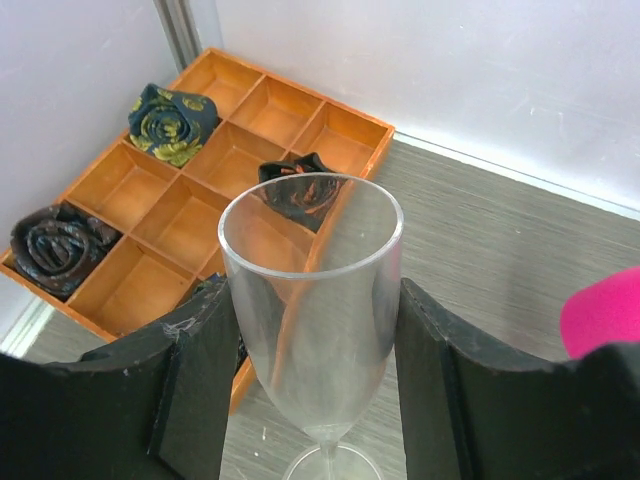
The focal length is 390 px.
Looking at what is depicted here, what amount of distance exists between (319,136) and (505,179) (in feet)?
0.77

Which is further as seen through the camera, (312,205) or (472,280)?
(472,280)

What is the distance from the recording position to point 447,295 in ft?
1.35

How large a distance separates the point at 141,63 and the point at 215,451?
47.6cm

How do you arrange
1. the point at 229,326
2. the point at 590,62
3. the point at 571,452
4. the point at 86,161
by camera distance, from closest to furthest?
1. the point at 571,452
2. the point at 229,326
3. the point at 590,62
4. the point at 86,161

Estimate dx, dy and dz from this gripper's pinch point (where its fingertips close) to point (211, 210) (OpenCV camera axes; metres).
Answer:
(-0.120, -0.052, 0.291)

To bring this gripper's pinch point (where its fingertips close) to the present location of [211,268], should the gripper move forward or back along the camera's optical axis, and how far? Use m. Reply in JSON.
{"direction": "forward", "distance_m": 0.221}

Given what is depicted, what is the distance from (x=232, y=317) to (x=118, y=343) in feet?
0.19

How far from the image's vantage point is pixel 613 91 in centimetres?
37.1

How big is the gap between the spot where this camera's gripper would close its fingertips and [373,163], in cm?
29.8

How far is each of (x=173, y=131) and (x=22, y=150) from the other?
0.14 m

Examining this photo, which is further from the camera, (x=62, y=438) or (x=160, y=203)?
(x=160, y=203)

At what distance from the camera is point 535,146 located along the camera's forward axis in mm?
457

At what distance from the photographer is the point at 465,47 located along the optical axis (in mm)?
389

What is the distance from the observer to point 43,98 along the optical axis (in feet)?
1.20

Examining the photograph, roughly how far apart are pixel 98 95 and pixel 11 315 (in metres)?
0.25

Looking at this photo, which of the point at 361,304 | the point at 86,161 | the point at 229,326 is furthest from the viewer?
the point at 86,161

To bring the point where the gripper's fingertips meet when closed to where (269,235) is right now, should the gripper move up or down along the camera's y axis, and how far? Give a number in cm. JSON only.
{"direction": "up", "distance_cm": 1.9}

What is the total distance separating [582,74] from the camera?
36.8 centimetres

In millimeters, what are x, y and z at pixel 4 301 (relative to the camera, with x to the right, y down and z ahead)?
(-322, 61, 395)

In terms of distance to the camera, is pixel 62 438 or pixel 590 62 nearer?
pixel 62 438

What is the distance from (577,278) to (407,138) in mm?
253

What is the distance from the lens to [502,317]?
0.40 meters

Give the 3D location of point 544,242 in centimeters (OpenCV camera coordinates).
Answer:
(25.5, 0.1, 44.2)

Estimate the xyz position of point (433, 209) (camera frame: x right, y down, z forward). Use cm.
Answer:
(13.2, -3.8, 45.7)

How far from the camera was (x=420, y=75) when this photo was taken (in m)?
0.44

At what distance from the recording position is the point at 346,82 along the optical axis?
48.2 cm
